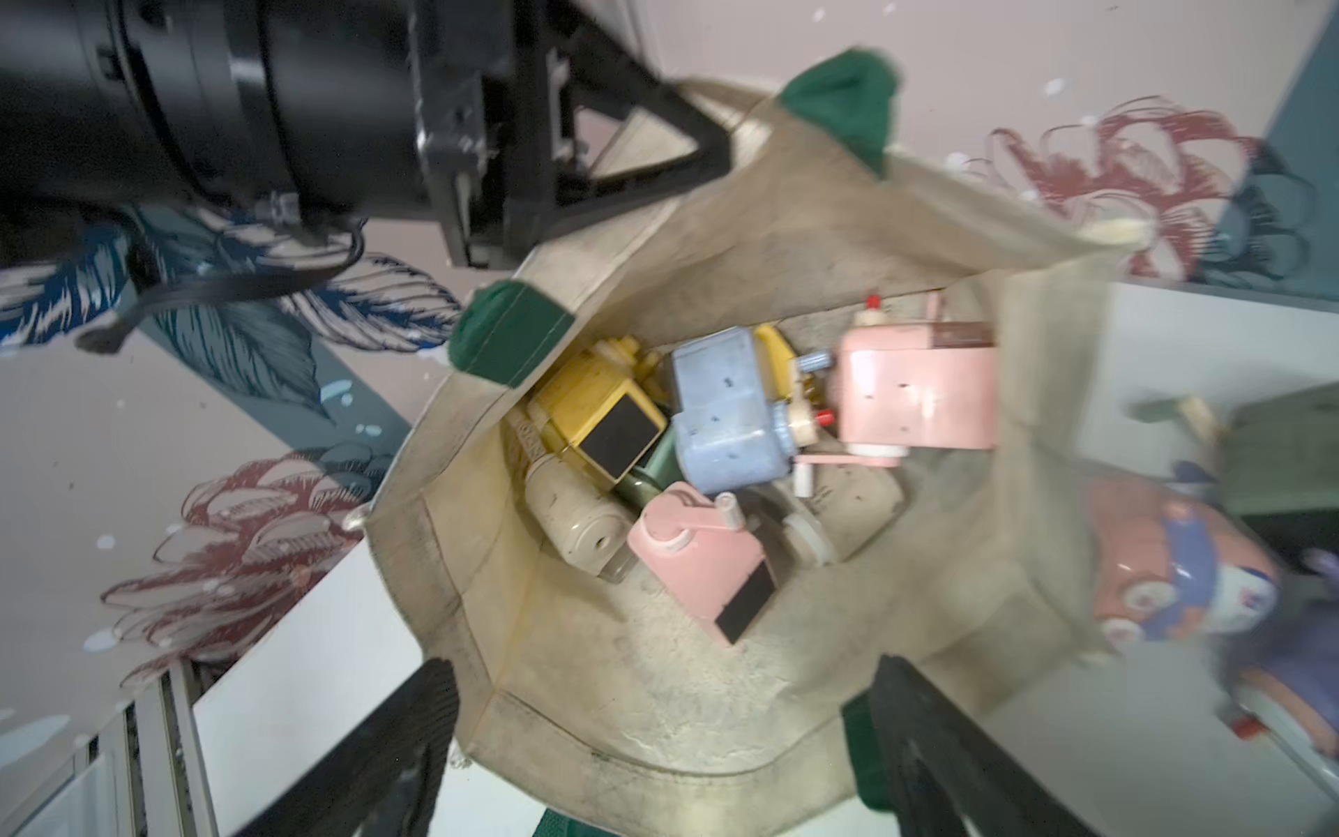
To grasp the pink pencil sharpener at 690,538, the gripper must open about 6 centimetres.
Measured from the camera, the yellow sharpener at 593,402 is 28 centimetres away.
